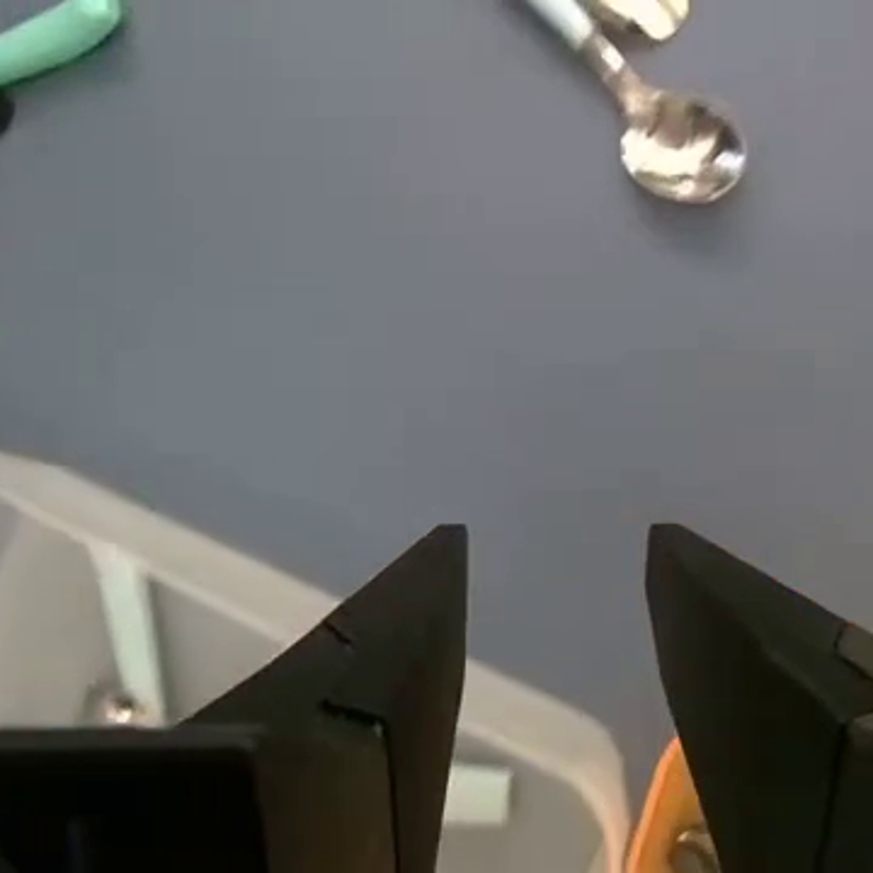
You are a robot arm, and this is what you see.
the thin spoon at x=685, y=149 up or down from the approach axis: up
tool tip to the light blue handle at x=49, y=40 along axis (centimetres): 24
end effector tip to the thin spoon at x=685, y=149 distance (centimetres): 16
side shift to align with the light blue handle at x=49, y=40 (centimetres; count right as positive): -19
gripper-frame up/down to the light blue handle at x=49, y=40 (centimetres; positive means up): 9
